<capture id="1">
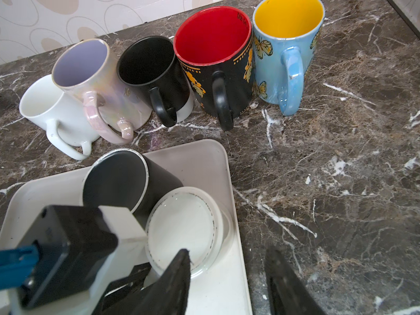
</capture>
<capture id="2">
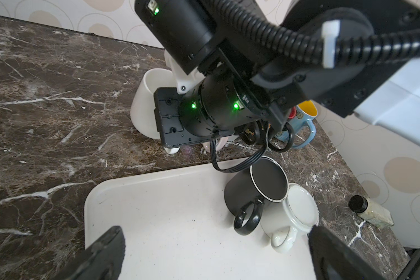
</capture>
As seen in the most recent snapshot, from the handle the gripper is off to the left.
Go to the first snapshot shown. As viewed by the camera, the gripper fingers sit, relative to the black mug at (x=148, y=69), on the right.
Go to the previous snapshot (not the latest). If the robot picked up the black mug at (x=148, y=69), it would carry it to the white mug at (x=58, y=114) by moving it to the left in the frame.
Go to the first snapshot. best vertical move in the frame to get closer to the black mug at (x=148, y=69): up
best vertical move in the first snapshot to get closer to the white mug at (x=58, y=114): up
